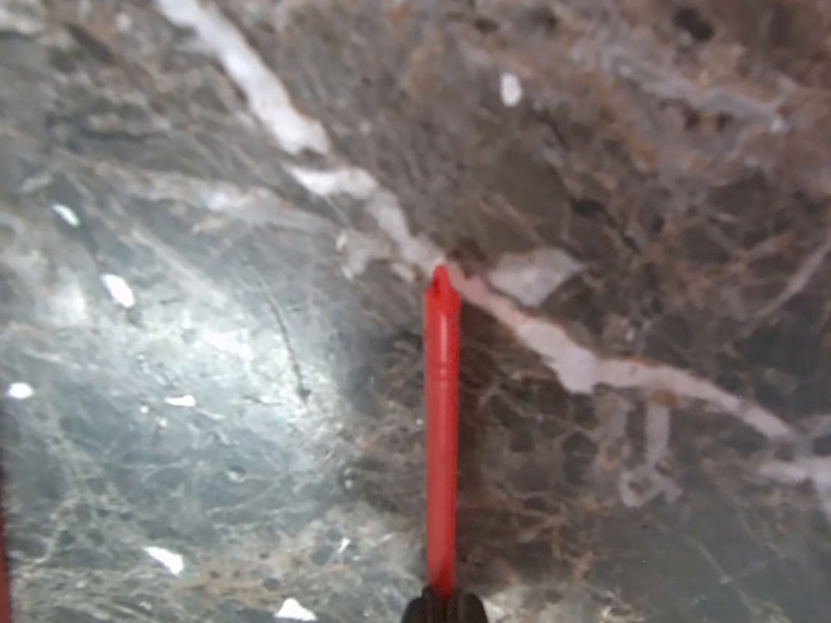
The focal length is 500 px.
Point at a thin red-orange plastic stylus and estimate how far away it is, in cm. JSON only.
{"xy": [440, 299], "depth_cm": 7.6}
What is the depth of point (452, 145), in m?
0.07
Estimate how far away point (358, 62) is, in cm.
6.7
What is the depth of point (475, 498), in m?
0.09
